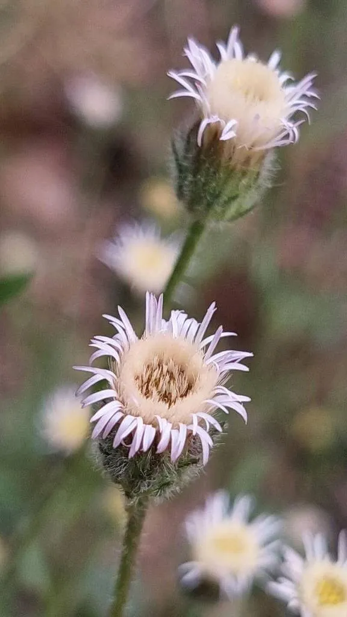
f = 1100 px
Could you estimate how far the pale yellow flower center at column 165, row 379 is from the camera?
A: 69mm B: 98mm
B
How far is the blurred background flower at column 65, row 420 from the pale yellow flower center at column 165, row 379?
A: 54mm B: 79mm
B
